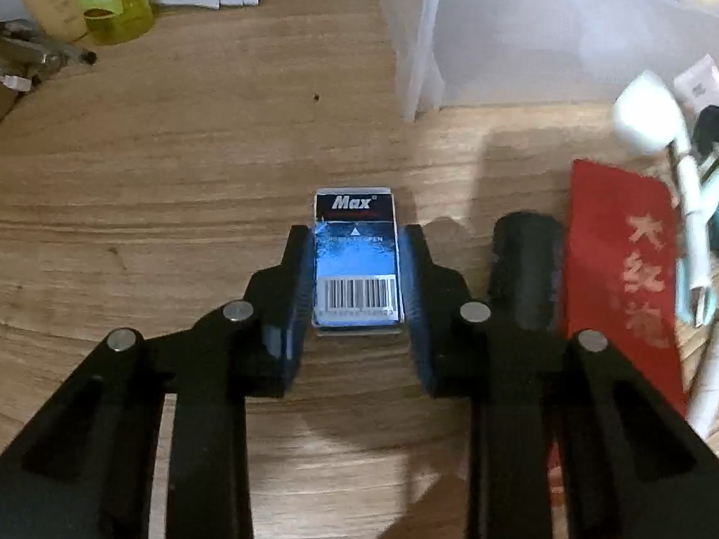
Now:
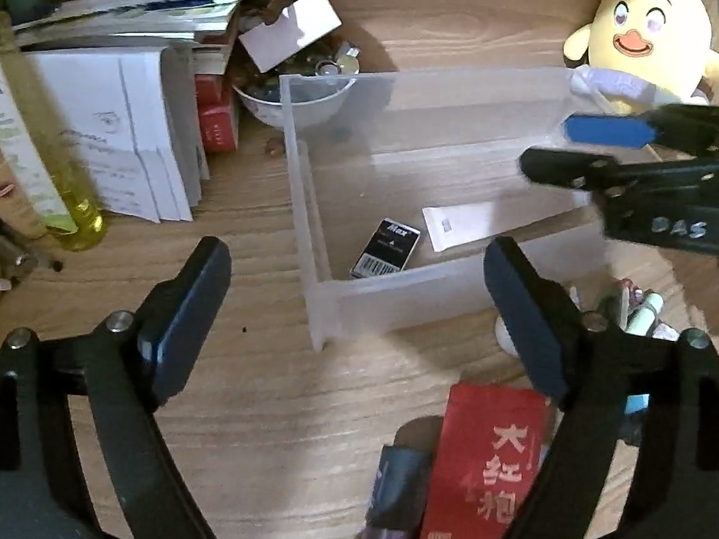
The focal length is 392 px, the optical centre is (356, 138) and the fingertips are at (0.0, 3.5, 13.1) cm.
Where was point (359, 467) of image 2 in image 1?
[466, 251]
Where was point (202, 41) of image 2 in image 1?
out of view
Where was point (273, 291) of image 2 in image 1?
[354, 60]
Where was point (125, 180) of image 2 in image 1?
out of view
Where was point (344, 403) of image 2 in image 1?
[443, 181]
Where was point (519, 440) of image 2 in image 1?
[656, 235]
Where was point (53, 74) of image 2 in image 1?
out of view
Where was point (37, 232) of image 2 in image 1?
[71, 32]
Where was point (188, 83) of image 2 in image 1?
out of view
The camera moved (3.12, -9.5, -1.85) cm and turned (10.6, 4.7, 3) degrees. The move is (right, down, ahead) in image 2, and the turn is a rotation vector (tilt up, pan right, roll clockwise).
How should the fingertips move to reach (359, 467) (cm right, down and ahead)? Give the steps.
Match in image 1: (466, 251)
Lens distortion: too large to triangulate
Estimated depth ≈ 14.3 cm
Right of the camera ≈ 0.1 cm
Down from the camera ≈ 16.4 cm
Offset = (right, down, depth) − fingertips = (0.1, 16.4, 14.3) − (0.0, 3.5, 13.1) = (0.1, 12.9, 1.2) cm
Between the fingers? no
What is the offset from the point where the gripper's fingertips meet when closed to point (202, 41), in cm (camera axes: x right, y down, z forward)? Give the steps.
Match in image 1: out of view, so can't triangulate
Estimated depth ≈ 22.7 cm
Right of the camera ≈ -9.7 cm
Down from the camera ≈ -6.1 cm
Offset = (right, down, depth) − fingertips = (-9.7, -6.1, 22.7) − (0.0, 3.5, 13.1) = (-9.7, -9.6, 9.6) cm
Between the fingers? no
